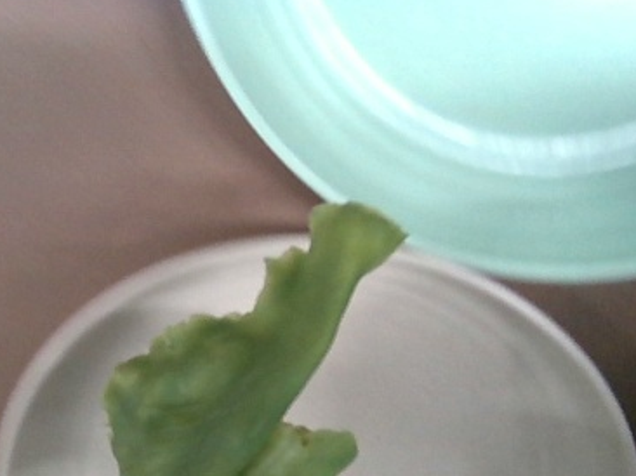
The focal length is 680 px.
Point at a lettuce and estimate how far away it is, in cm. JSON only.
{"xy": [212, 462], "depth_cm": 12.4}
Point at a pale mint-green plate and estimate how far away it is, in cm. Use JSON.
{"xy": [536, 75], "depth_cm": 16.7}
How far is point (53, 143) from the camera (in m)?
0.193
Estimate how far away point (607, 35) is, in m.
0.163
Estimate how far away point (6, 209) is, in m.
0.202
